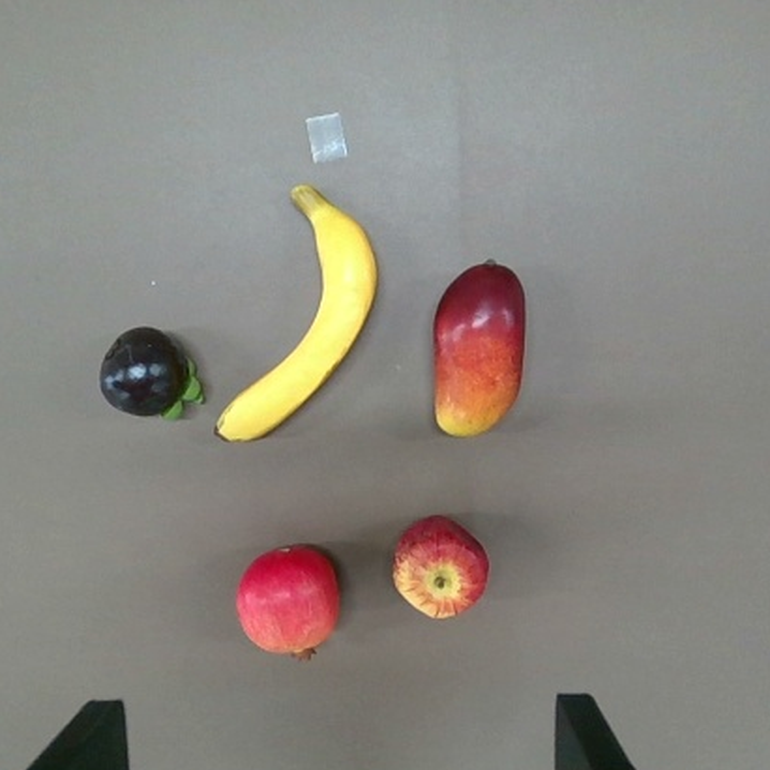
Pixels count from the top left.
If the small white scrap near x=325, y=130 got shoved away from the apple near x=443, y=562, would it move to the right from the camera's view?
A) yes
B) no
-> B
To drag a cursor across this photo from the apple near x=443, y=562 to the banana near x=287, y=385, which way would you move the mouse, right or left?
A) left
B) right
-> A
